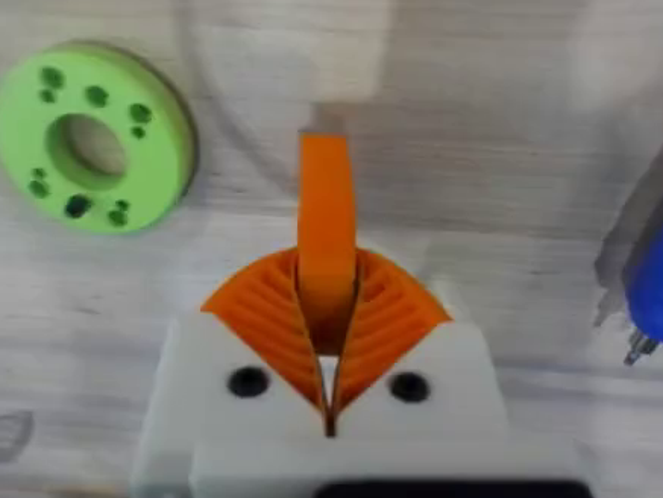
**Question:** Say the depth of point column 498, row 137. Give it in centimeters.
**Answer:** 25.1 centimetres

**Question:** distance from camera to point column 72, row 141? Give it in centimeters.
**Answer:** 26.4 centimetres

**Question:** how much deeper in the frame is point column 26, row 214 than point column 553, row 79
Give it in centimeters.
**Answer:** 5.7 centimetres

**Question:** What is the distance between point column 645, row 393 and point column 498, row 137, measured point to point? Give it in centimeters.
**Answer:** 18.9 centimetres

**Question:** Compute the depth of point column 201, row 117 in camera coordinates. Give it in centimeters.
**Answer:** 25.5 centimetres

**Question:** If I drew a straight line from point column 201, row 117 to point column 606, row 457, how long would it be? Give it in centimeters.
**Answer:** 32.2 centimetres

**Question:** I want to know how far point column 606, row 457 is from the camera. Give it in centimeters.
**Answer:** 36.0 centimetres

